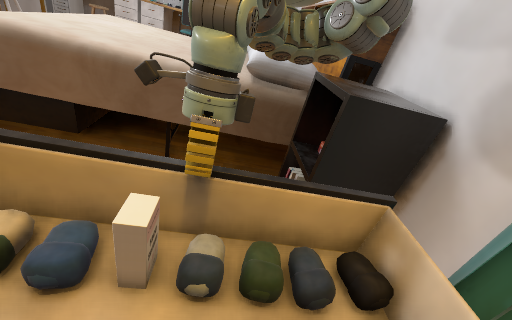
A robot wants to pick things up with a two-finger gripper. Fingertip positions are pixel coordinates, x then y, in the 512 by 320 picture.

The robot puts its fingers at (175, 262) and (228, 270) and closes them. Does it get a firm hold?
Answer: Yes

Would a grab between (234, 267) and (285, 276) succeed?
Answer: Yes

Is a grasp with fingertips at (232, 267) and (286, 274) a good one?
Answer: Yes

